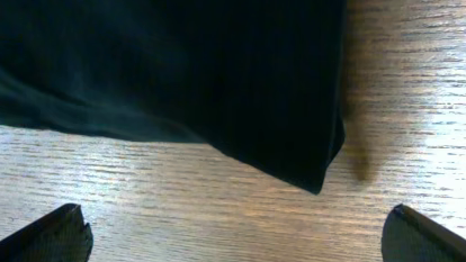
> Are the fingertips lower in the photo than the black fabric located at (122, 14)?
Yes.
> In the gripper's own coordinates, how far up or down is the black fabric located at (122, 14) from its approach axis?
4.9 cm up.
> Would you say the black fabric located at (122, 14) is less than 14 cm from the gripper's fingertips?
Yes.
